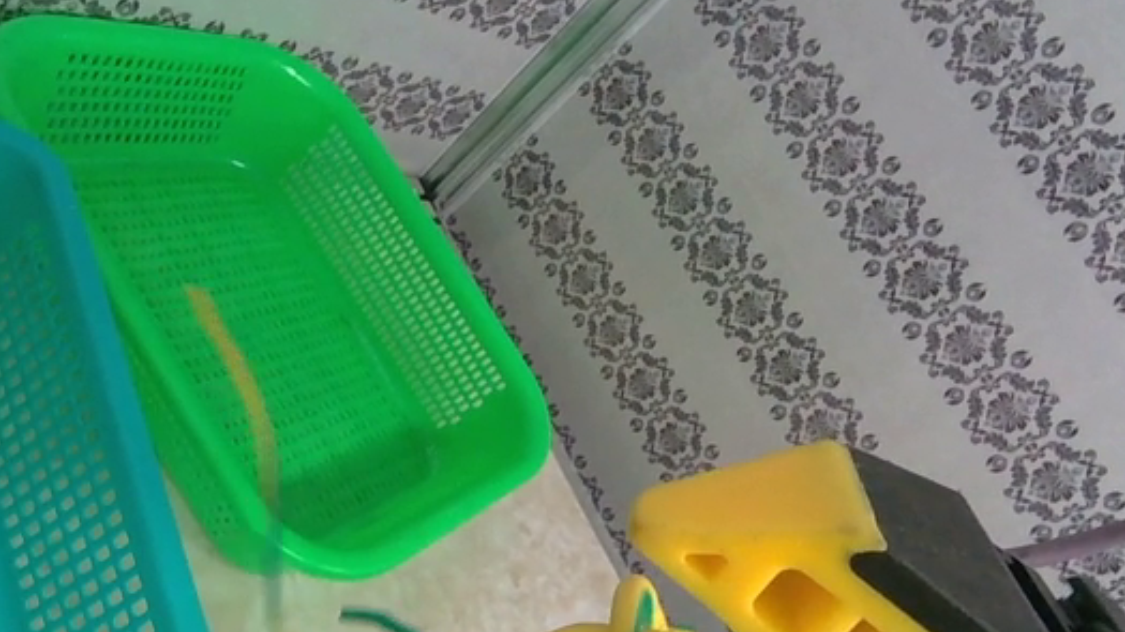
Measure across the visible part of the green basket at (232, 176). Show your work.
True span ≈ 37.2 cm
Edge pixels: (99, 22), (426, 543)
Span in the image = √((426 − 99)² + (543 − 22)²) = 615 px
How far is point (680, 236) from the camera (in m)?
0.771
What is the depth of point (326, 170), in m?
0.660
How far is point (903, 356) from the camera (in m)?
0.674
